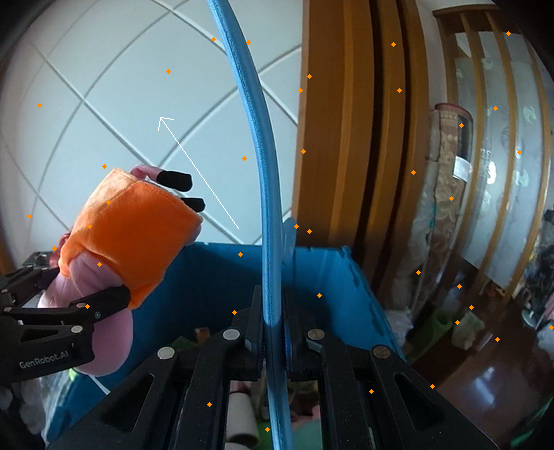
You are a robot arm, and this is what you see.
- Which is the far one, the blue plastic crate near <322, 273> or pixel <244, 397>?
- The blue plastic crate near <322, 273>.
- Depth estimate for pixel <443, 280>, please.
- 92.8 cm.
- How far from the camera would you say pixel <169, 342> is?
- 35.9 cm.
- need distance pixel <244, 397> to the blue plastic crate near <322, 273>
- 33.4 cm.
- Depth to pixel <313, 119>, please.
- 53.7 cm.
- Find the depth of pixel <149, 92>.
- 47.5 cm.
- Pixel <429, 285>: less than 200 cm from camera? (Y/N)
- Y.
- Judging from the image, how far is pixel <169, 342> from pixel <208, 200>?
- 46.7 cm.
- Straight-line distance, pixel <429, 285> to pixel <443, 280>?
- 19.5 cm.
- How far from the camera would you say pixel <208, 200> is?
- 68.2 cm.
